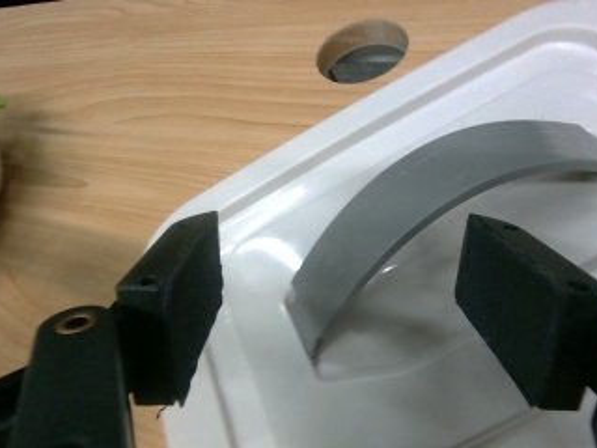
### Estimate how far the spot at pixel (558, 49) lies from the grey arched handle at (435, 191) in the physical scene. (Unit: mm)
122

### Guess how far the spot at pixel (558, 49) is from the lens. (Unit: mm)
176

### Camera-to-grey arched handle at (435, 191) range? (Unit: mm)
110

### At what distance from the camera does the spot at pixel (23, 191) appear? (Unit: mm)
254

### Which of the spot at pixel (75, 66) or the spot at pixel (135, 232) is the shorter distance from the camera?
spot at pixel (135, 232)

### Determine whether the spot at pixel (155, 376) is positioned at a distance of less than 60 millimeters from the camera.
nope

